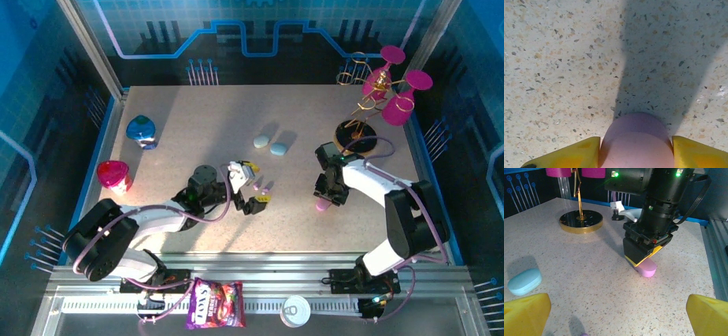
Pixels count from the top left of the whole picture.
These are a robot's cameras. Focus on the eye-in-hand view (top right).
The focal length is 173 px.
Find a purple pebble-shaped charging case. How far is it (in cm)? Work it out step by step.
Location: (635, 151)
Edges: (600, 149), (672, 149)
Size in the image = 672 − 600 = 72 px
True size ≈ 3.5 cm
Depth = focal length × true size ÷ size in the image = 173 × 3.5 ÷ 72 = 8.4 cm
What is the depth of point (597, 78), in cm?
9.9
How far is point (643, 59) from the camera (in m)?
0.09
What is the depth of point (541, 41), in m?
0.09
